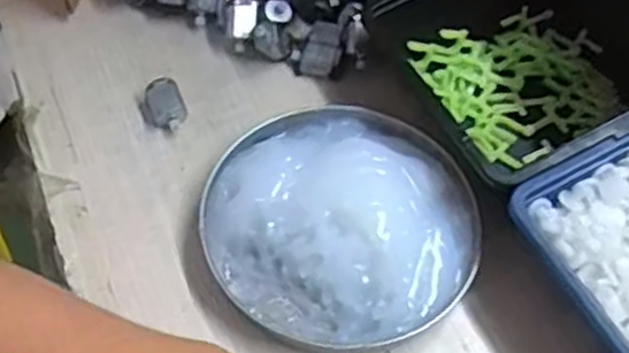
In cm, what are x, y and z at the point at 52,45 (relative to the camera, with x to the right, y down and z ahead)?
(-16.7, -8.3, 49.7)

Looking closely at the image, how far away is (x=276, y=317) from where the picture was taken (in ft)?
1.316

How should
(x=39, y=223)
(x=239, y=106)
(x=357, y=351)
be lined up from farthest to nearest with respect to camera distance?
1. (x=239, y=106)
2. (x=39, y=223)
3. (x=357, y=351)

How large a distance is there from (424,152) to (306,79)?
3.68 inches

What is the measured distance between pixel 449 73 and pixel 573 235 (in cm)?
15.3

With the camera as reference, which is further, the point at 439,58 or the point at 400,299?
the point at 439,58

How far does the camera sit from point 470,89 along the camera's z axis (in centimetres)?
48.2

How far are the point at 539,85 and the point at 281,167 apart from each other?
179 mm

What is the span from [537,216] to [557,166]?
0.029m

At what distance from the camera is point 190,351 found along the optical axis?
26.6cm

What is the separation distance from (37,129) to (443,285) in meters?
0.250

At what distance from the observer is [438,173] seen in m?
0.438

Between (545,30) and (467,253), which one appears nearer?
(467,253)

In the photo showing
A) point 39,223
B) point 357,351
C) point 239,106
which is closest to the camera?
point 357,351

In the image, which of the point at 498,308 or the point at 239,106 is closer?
the point at 498,308

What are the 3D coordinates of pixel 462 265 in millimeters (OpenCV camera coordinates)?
(77, 46, 407)

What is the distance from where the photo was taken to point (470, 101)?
476 millimetres

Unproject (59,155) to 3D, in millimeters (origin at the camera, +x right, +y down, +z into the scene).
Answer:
(-147, -12, 449)

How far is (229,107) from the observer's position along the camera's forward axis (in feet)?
1.557

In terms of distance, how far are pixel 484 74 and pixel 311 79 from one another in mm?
109

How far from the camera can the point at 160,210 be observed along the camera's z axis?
42.5 centimetres

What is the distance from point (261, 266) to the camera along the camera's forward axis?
41.3cm

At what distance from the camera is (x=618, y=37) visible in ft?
1.736
